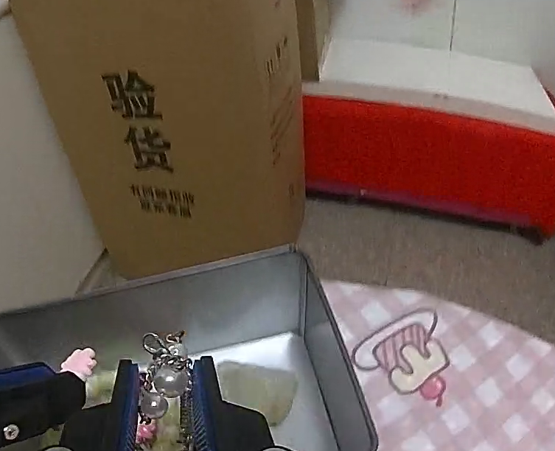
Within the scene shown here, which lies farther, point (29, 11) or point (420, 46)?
point (420, 46)

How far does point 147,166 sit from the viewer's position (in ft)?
2.875

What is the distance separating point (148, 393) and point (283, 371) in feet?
0.355

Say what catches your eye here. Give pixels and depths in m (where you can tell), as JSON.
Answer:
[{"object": "tin", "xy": [320, 326]}, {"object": "pink charm", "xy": [80, 360], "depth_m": 0.160}, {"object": "tall cardboard box", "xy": [172, 97], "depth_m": 0.746}]

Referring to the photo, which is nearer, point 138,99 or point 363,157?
point 138,99

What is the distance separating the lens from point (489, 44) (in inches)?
47.05

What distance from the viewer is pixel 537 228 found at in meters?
1.241

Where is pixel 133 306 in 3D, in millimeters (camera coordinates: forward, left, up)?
(186, 61, -35)

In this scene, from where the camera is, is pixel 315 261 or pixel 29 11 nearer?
pixel 29 11

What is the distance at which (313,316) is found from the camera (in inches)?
7.67

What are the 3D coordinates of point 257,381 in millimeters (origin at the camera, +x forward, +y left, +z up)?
(212, 8, -75)

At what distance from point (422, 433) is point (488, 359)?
0.187ft

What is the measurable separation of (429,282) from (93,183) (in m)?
0.858

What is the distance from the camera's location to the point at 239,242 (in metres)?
0.969

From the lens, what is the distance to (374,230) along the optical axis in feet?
4.145

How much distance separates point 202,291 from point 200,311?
15 mm

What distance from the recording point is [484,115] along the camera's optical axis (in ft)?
3.379

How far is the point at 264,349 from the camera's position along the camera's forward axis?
22.9 centimetres
